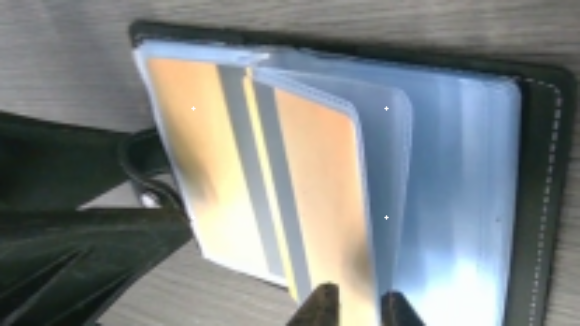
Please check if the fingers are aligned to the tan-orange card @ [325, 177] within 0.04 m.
yes
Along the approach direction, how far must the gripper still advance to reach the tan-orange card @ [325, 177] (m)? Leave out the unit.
0.028
